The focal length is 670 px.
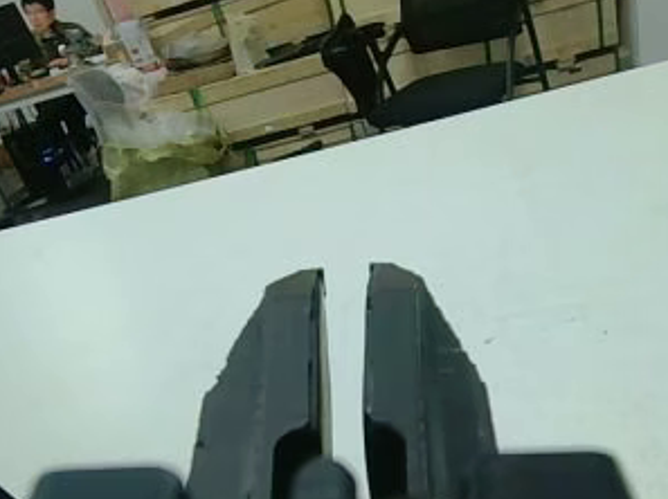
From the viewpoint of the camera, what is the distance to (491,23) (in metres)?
2.195

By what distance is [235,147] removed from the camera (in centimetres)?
252.9

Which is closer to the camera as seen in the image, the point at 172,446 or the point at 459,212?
the point at 172,446

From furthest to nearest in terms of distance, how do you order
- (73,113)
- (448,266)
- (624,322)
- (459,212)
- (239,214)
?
(73,113), (239,214), (459,212), (448,266), (624,322)

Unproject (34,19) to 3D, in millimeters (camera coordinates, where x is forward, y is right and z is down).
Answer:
(3242, -1393, -1067)

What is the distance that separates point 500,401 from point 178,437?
141mm

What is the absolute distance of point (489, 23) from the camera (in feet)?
7.210

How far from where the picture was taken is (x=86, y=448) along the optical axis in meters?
0.304

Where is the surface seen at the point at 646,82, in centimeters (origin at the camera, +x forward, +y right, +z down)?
(57.9, 26.6, -14.1)

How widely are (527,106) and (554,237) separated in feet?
0.933

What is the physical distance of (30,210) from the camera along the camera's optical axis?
3.549 m

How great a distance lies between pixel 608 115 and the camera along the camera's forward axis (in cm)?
52.8

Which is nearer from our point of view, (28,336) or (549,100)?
(28,336)

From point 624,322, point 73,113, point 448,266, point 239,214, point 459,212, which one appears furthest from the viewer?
point 73,113

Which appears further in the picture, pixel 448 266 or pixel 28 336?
pixel 28 336

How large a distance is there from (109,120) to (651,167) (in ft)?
7.351

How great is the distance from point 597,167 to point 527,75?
2.025m

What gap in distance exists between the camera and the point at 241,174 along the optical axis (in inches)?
26.85

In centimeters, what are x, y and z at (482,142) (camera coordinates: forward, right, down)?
(55.8, 12.2, -8.7)

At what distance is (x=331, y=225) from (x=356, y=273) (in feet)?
0.302

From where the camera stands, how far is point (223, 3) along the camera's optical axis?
8.688 ft

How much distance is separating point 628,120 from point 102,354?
1.328 feet

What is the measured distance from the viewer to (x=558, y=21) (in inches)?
93.56
